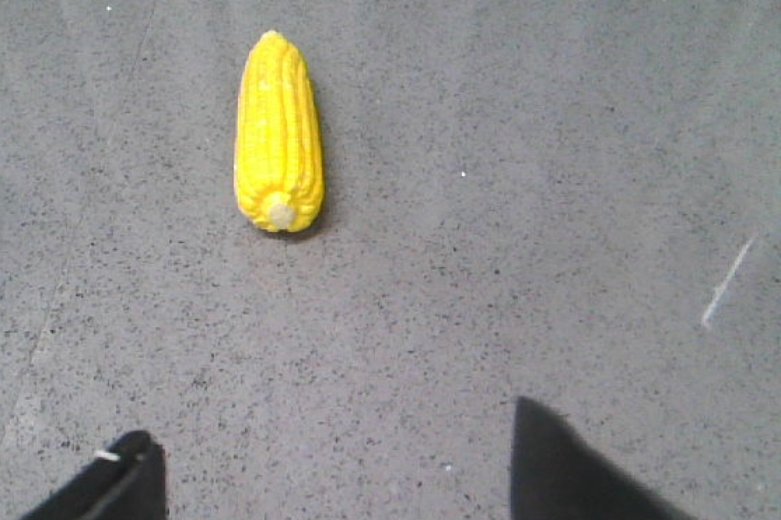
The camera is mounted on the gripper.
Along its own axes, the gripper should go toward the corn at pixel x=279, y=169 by 3.1 centimeters to the left and 0.1 centimeters up.
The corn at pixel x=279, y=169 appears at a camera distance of 36.5 centimeters.
